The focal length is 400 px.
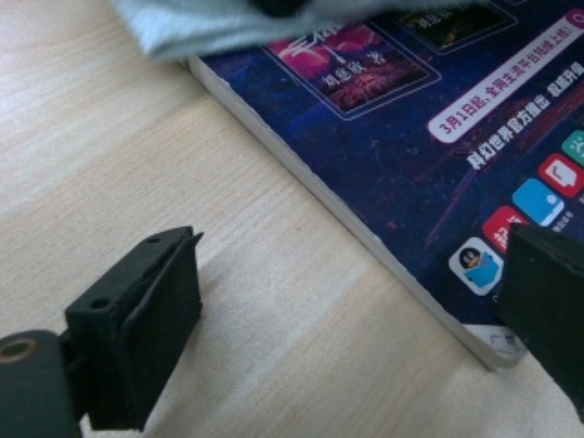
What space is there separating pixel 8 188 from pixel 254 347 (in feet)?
0.276

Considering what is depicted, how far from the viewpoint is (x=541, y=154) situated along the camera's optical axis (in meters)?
0.123

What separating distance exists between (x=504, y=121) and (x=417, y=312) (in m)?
0.073

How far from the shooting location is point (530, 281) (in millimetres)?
76

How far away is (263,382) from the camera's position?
0.097 meters

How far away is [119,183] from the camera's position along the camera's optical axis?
120 millimetres

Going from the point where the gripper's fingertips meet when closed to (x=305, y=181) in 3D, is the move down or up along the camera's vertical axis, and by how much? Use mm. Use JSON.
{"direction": "up", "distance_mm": 19}

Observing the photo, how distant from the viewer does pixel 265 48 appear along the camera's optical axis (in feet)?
0.446

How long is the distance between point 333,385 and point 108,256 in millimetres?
68

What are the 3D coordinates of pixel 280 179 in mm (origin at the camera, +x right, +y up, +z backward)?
(-3, 12, -122)

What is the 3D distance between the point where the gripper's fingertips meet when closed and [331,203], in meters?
0.014

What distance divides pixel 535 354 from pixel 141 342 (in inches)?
2.90

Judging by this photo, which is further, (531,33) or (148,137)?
(531,33)

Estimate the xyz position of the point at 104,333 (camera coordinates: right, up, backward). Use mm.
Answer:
(-27, -17, -60)

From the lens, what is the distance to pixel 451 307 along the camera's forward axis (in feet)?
0.330

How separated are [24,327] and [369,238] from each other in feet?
0.296

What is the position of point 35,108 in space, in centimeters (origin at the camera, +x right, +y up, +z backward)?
(-8.1, 3.5, -13.1)

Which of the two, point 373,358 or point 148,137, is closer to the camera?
point 373,358

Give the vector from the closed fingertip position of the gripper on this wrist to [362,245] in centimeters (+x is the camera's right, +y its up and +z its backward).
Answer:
(0.3, 0.0, -0.1)

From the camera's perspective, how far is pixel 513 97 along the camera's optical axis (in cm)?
13.3

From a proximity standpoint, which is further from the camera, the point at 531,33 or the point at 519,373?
the point at 531,33

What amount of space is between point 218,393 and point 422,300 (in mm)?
57

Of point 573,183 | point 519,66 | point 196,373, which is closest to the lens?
point 196,373

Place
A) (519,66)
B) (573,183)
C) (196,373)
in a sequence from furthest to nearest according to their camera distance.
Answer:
(519,66)
(573,183)
(196,373)

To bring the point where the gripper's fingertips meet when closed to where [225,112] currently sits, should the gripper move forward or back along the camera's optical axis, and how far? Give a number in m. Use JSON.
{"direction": "forward", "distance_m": 0.021}

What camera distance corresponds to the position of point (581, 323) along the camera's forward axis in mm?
63

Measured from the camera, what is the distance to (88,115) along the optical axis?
130 mm
